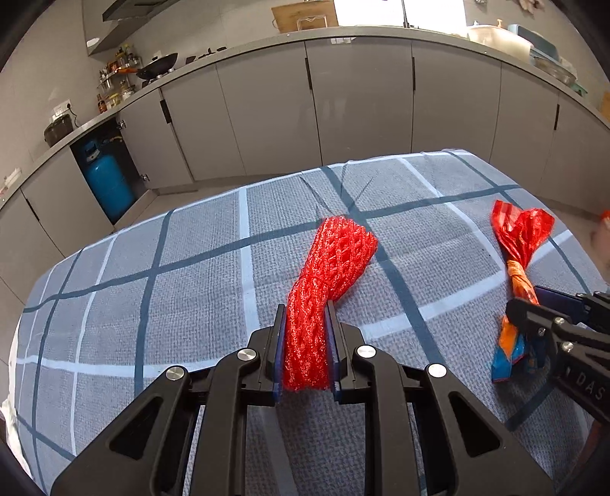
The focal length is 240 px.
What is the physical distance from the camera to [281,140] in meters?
1.036

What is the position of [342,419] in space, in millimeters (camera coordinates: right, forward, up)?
(21, 102, -91)

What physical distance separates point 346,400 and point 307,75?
105.3 cm

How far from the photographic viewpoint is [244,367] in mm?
70

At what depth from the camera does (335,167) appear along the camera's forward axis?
0.275 metres

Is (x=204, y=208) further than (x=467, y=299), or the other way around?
(x=204, y=208)

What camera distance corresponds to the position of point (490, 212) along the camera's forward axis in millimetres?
194

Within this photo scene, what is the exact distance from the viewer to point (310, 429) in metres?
0.100

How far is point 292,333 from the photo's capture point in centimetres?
9.9

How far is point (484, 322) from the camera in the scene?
0.122m

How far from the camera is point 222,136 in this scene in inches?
42.02

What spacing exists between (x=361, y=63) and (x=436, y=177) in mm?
791

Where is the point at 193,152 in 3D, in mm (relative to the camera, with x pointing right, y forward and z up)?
(-629, 1173, 564)

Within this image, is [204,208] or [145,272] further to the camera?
[204,208]

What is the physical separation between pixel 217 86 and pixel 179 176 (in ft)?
2.180

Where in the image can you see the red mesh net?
(331, 267)

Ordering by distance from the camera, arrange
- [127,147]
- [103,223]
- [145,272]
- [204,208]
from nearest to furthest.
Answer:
[145,272] < [204,208] < [103,223] < [127,147]

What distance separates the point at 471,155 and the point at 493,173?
0.064 metres

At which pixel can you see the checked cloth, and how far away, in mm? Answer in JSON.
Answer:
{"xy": [191, 305], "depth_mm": 169}
